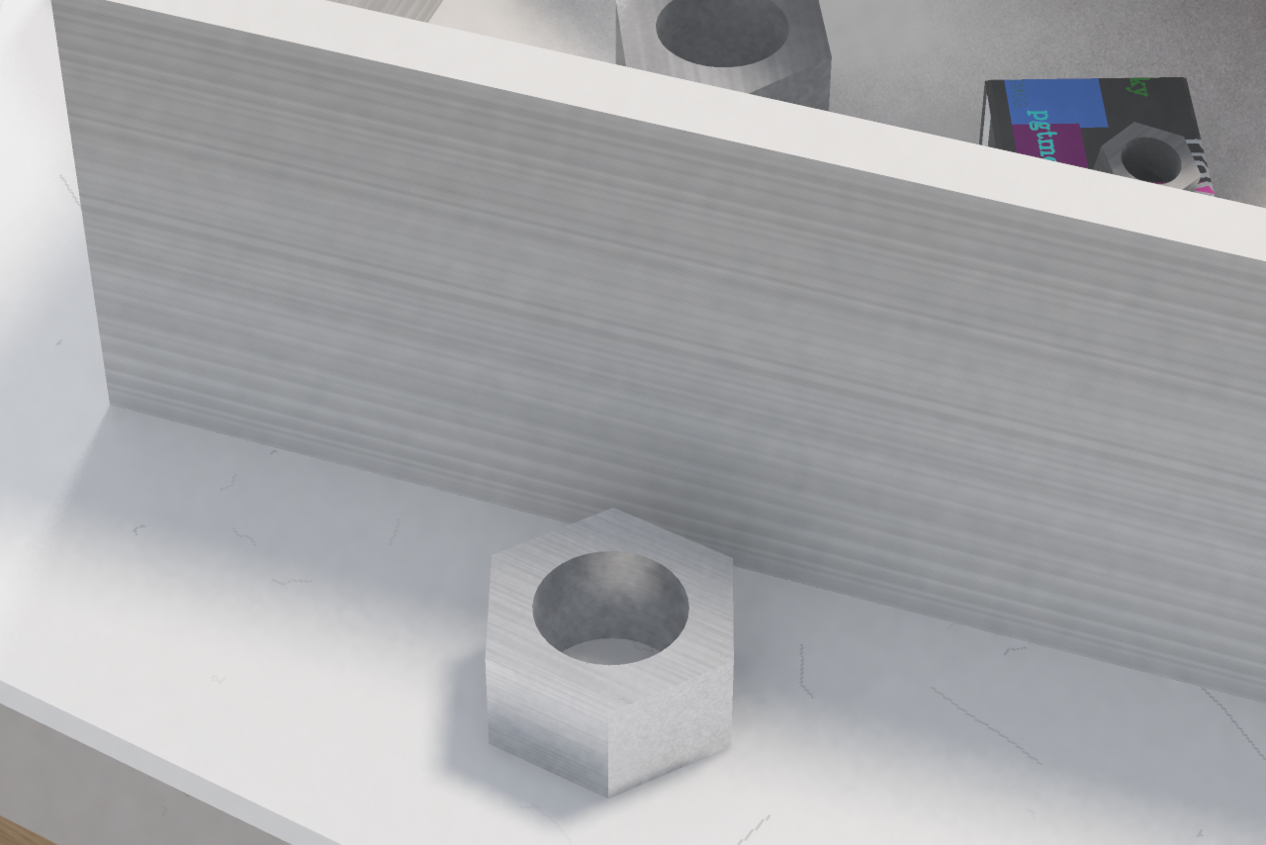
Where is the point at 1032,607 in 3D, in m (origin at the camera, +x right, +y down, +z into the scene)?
(0.054, 0.025, 0.449)

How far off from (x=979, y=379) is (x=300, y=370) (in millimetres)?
101

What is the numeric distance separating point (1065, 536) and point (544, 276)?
0.077 m

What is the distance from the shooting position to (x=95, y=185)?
0.459m

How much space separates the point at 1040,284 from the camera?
1.350 feet

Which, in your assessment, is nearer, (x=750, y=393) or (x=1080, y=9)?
(x=750, y=393)

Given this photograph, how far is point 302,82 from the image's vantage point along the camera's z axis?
432mm

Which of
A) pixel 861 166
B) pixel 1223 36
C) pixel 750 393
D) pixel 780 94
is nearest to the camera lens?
pixel 861 166

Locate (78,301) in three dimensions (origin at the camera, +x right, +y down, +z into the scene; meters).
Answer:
(-0.084, -0.018, 0.505)

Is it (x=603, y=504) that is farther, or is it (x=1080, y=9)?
(x=1080, y=9)

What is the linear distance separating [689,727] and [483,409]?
0.058 m

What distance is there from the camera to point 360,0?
519 millimetres

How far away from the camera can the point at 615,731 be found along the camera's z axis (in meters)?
0.425

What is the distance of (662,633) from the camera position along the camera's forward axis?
45.0cm

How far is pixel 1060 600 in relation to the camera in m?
0.447

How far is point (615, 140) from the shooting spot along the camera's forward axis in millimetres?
420

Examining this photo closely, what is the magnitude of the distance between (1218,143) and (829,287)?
128 millimetres

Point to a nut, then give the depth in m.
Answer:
(603, 599), 0.449 m
